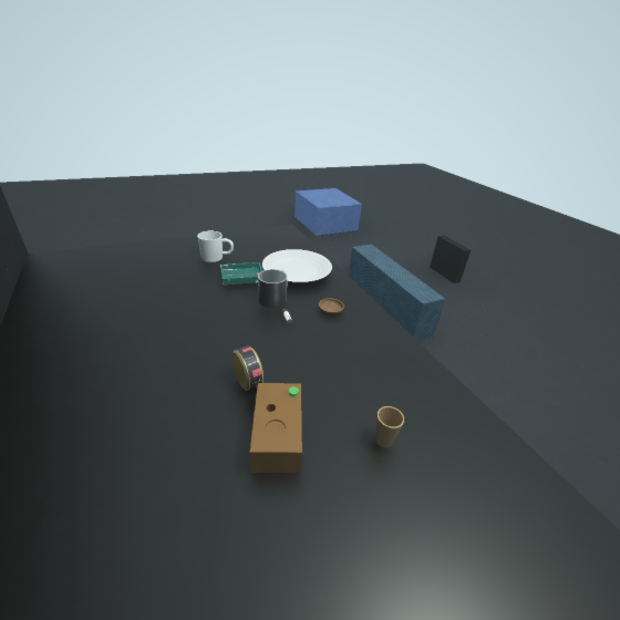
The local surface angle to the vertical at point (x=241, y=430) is 90°.
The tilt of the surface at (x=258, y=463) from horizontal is 90°.
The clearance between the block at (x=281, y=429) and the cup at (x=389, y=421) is 13.0 centimeters.
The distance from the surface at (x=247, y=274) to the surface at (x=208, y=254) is 15.4 centimeters.
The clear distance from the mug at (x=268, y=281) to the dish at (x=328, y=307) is 9.2 centimeters.
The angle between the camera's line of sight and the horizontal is 34°.
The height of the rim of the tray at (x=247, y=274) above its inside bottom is 1.6 centimeters.
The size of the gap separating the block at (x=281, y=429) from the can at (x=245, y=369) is 1.5 centimeters.
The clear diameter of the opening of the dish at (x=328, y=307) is 6.4 centimeters.
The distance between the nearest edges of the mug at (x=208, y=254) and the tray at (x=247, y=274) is 6.2 centimeters.
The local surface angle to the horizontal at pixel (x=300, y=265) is 2°.
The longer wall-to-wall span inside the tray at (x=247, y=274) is 11.4 centimeters.
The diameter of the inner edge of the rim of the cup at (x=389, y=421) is 4.1 centimeters.
